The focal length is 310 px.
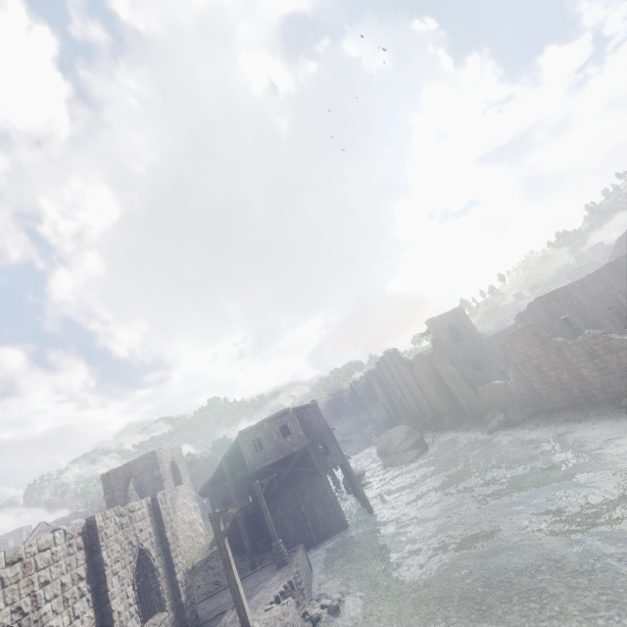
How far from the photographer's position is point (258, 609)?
14.4 meters

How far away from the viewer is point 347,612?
13945 mm

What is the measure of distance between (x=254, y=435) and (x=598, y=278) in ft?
132

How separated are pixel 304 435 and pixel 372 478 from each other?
62.5 ft

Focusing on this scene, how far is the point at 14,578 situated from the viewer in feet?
29.9

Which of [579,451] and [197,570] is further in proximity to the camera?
[197,570]

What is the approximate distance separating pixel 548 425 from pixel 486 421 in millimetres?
9326

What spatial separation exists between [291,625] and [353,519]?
17364 millimetres

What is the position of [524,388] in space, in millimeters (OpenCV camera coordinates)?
(19214, 6821, 28531)

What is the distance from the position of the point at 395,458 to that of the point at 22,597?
39.9m

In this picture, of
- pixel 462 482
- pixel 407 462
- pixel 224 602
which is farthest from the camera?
pixel 407 462

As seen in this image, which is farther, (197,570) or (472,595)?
(197,570)

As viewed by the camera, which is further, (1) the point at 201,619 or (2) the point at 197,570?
(2) the point at 197,570

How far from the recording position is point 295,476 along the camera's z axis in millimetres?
25625

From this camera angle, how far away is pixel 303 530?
24094 millimetres

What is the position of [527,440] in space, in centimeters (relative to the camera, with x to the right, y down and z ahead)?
(1681, 997, 2462)

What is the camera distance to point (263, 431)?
25062mm

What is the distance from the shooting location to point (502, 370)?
34625mm

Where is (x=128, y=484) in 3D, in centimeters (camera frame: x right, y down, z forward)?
(-1905, 1764, 3234)

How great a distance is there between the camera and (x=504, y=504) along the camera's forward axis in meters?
17.9

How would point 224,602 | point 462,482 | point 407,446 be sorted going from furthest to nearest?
1. point 407,446
2. point 462,482
3. point 224,602

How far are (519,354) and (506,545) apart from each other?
1779 centimetres

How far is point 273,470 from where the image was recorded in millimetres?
24516
